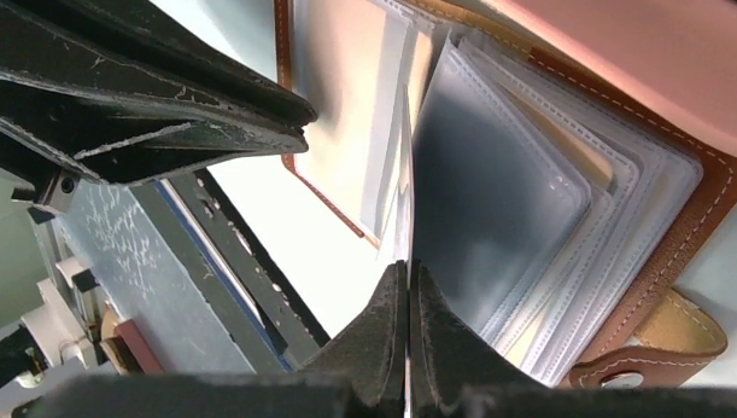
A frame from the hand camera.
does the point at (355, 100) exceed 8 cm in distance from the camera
yep
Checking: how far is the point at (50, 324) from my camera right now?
97.3 cm
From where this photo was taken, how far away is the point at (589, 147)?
10.9 cm
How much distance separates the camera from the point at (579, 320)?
12.9 cm
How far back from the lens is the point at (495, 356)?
8.2 cm
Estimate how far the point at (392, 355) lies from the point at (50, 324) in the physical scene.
107.2 cm
